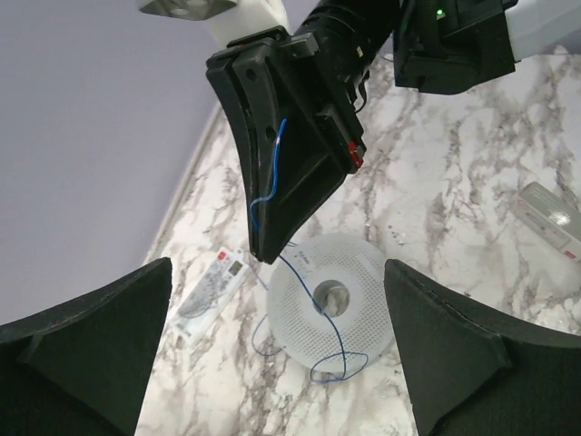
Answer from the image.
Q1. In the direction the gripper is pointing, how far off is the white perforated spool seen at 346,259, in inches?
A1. about 8.6 inches

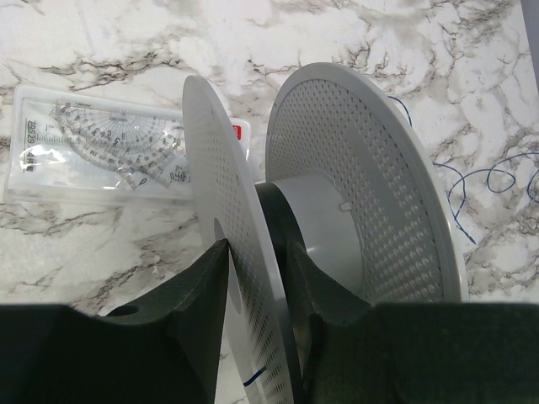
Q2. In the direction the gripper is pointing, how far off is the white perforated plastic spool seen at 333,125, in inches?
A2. about 2.2 inches

